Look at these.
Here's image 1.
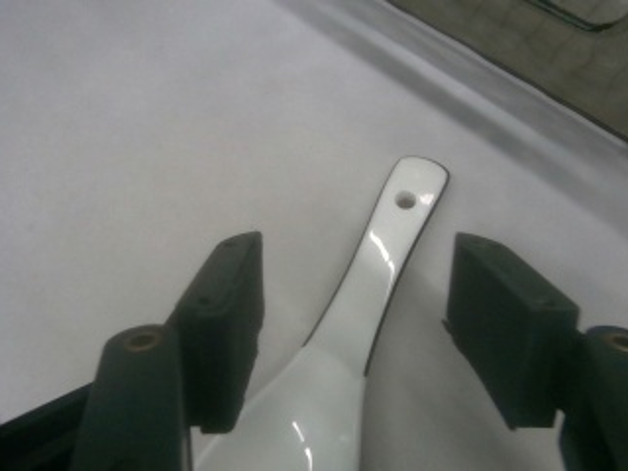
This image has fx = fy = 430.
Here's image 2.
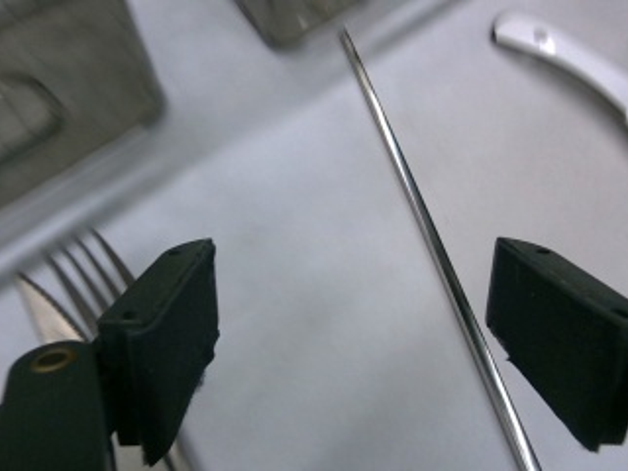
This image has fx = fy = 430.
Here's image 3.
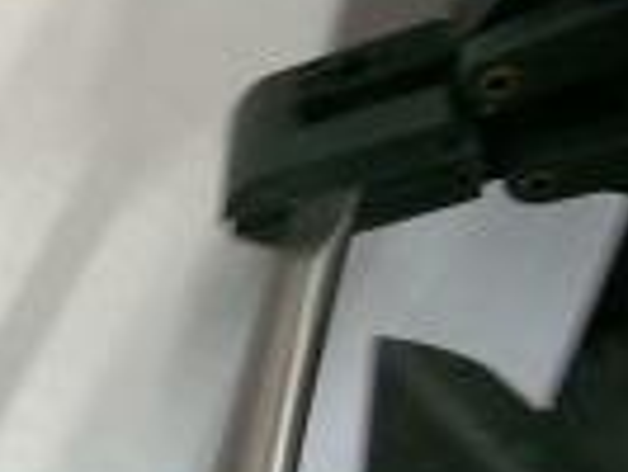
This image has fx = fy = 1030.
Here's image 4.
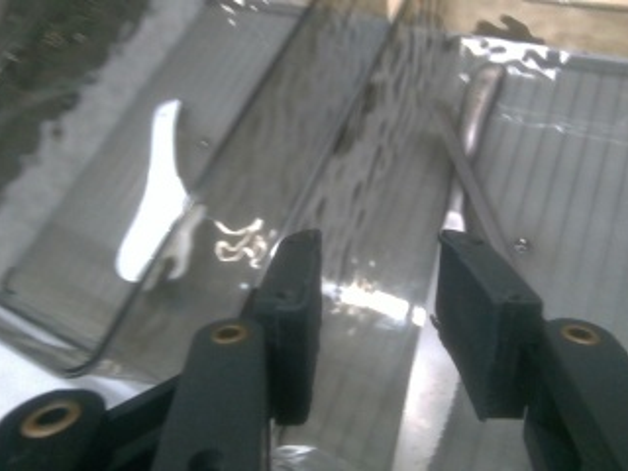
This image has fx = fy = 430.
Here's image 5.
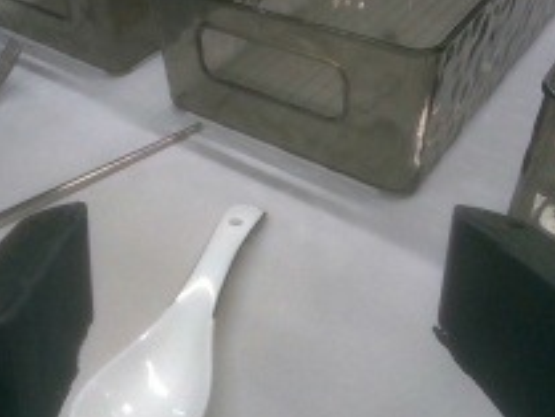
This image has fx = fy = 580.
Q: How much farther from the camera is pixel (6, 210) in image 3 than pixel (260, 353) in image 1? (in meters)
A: 0.067 m
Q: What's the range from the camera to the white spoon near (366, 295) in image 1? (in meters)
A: 0.120 m
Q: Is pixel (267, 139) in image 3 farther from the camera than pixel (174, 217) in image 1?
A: yes
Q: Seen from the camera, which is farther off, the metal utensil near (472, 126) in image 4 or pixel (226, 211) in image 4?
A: the metal utensil near (472, 126) in image 4
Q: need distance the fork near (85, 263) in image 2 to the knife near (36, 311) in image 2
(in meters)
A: 0.023 m
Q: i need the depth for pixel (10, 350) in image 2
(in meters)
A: 0.151 m
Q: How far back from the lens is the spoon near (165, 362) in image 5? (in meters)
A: 0.208 m
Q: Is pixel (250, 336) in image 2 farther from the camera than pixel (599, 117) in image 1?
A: yes
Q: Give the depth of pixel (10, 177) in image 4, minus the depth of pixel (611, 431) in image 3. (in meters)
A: -0.053 m
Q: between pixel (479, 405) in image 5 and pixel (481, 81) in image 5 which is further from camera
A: pixel (481, 81) in image 5
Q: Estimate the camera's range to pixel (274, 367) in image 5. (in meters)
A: 0.214 m
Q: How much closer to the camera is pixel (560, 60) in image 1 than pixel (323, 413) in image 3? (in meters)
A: 0.094 m
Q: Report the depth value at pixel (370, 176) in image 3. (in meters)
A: 0.167 m
